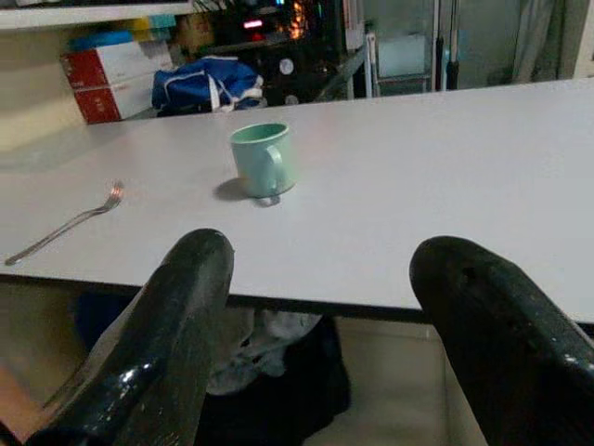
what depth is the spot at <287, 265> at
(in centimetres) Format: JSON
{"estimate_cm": 33.6}

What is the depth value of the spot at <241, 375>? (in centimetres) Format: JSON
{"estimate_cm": 82.3}

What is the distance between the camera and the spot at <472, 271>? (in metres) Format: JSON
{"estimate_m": 0.077}

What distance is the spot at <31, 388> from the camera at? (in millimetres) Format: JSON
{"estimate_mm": 987}

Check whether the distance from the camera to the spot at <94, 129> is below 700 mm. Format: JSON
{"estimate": false}

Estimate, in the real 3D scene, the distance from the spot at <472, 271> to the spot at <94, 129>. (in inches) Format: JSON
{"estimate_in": 44.0}

